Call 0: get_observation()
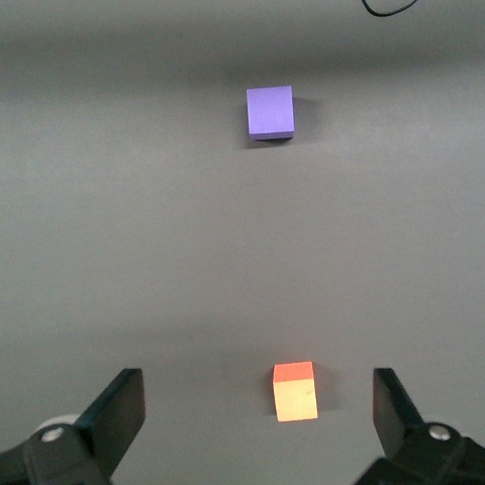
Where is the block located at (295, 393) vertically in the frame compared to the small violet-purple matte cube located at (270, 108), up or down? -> Down.
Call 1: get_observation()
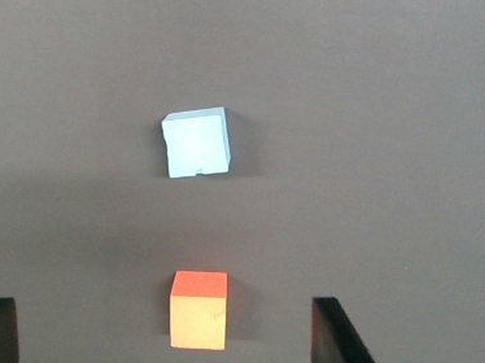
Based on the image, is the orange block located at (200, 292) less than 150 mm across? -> Yes.
